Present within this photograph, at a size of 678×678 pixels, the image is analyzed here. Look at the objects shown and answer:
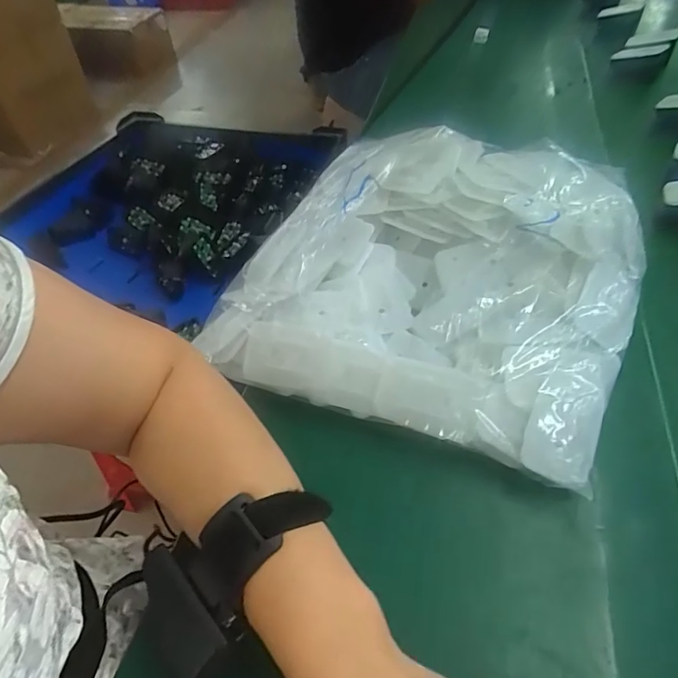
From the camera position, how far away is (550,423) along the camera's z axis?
0.302 m

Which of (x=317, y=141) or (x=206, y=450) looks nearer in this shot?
(x=206, y=450)

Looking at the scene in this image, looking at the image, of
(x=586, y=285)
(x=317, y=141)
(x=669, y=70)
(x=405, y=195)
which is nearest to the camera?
(x=586, y=285)

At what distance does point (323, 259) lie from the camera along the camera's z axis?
1.255 feet

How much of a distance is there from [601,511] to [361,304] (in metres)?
0.211

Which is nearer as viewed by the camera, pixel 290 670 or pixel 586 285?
pixel 290 670

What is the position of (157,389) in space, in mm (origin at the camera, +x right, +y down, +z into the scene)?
(-97, 27, 268)

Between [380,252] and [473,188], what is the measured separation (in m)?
0.092

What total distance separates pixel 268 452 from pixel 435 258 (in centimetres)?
23.1

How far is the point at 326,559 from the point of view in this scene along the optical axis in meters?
0.239

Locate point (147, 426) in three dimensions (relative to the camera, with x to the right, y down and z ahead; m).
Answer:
(-0.101, 0.046, 0.264)

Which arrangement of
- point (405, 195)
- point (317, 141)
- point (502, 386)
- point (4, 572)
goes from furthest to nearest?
point (317, 141), point (405, 195), point (502, 386), point (4, 572)

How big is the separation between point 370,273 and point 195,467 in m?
0.222

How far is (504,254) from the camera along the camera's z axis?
38.9 cm

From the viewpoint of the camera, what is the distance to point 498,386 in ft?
1.054

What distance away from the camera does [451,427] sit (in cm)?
32.2

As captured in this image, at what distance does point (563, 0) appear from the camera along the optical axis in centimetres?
87.2

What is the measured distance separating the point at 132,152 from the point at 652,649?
97.7 cm

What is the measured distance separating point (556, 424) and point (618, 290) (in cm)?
12.8

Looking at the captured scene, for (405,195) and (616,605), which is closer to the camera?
(616,605)

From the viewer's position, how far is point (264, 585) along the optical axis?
22.5 centimetres

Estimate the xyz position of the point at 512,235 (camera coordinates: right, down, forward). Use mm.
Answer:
(133, -79, 383)

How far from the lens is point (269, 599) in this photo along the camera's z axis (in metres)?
0.222
